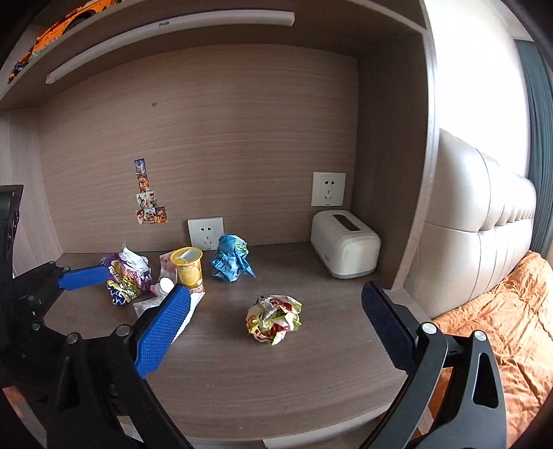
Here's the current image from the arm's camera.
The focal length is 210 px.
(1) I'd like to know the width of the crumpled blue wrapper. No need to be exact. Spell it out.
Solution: Seven centimetres.
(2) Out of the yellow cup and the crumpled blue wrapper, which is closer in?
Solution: The yellow cup.
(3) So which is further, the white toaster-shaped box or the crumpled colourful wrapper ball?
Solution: The white toaster-shaped box.
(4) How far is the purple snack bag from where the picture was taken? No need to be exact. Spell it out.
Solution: Thirty-two centimetres.
